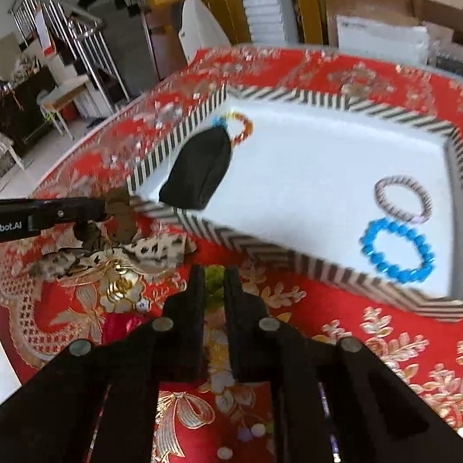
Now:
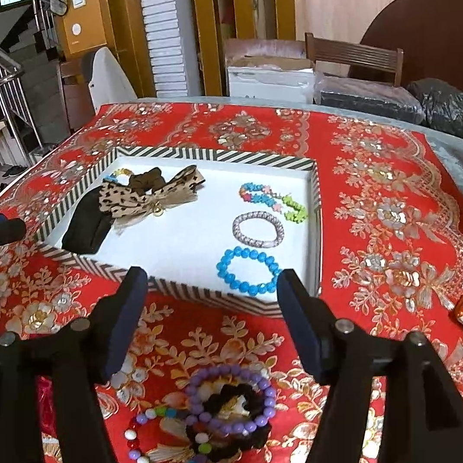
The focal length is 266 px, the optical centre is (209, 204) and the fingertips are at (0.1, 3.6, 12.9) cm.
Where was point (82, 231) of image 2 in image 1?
[186, 181]
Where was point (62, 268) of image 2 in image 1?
[157, 226]
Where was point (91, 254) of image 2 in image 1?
[197, 210]
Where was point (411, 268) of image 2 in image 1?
out of view
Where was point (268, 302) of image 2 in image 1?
[431, 296]
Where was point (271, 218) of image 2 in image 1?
[417, 187]
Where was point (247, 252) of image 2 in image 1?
[395, 226]
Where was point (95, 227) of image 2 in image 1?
[203, 178]
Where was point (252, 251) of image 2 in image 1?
[400, 226]
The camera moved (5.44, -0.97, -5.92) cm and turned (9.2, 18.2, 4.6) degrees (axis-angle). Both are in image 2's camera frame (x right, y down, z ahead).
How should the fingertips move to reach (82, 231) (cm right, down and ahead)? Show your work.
In image 1: (186, 181)
Lens distortion: too large to triangulate
Estimated depth: about 29.3 cm
Right of the camera: about -15.3 cm
Down from the camera: about 3.2 cm
From the fingertips = (right, down, depth) - fingertips = (-15.3, 3.2, 29.3) - (0.1, 3.6, 12.9) = (-15.4, -0.4, 16.4) cm
Would the fingertips close on that exact spot? no
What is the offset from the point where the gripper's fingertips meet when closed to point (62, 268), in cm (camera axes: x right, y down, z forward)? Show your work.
In image 1: (157, 226)
Lens distortion: too large to triangulate
Estimated depth: about 29.0 cm
Right of the camera: about -18.4 cm
Down from the camera: about 8.0 cm
From the fingertips = (right, down, depth) - fingertips = (-18.4, 8.0, 29.0) - (0.1, 3.6, 12.9) = (-18.5, 4.4, 16.1) cm
Would the fingertips close on that exact spot? no
